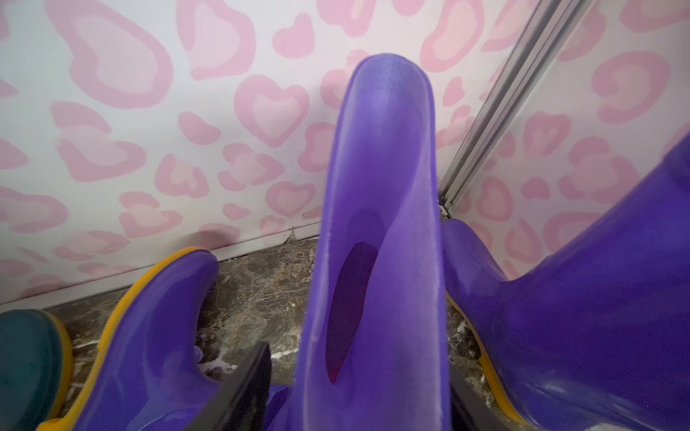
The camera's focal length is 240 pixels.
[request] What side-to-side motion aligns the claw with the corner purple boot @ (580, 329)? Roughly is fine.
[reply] 7 inches right
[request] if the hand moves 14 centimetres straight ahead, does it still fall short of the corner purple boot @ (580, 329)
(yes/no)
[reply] no
